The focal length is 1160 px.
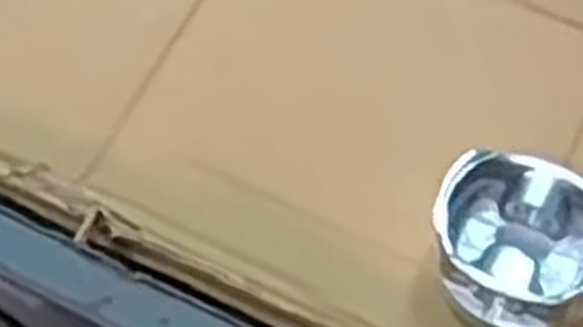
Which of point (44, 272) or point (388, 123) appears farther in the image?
point (388, 123)

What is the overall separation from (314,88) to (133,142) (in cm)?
9.1

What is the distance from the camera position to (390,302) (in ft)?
1.705

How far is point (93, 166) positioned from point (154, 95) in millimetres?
47

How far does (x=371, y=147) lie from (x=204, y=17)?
0.376 feet

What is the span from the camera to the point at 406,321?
0.516 m

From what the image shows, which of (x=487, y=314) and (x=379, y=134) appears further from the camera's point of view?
(x=379, y=134)

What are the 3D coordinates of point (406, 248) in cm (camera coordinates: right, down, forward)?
(5.3, 3.9, 52.8)

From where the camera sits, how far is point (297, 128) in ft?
1.833

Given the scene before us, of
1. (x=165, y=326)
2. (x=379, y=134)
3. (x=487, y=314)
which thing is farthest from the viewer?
(x=379, y=134)

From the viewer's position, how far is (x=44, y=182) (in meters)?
0.444

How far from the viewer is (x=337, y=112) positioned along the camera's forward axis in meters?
0.558

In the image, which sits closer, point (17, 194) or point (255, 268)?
point (17, 194)

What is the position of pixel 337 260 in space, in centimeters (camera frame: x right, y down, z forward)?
(2.1, 4.4, 53.2)

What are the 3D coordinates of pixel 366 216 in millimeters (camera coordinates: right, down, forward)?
(35, 25, 538)

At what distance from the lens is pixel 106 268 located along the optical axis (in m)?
0.420

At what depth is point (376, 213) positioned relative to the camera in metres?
0.537

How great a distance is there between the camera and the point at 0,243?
42.6 cm

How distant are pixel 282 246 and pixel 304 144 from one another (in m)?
0.052

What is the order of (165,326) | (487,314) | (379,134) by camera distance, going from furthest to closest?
(379,134) → (487,314) → (165,326)

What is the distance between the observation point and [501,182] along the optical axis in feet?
1.679

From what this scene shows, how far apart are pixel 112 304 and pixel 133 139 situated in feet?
0.538
